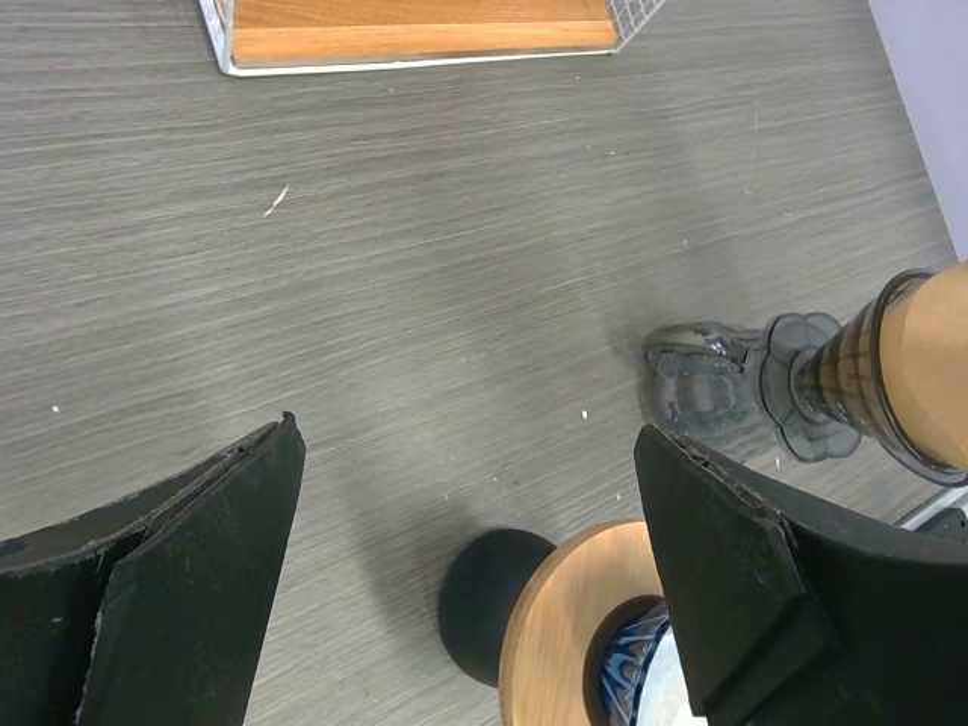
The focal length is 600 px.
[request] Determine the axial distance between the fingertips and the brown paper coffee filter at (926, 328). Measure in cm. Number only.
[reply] 9.6
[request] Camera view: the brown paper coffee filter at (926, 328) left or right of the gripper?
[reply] right
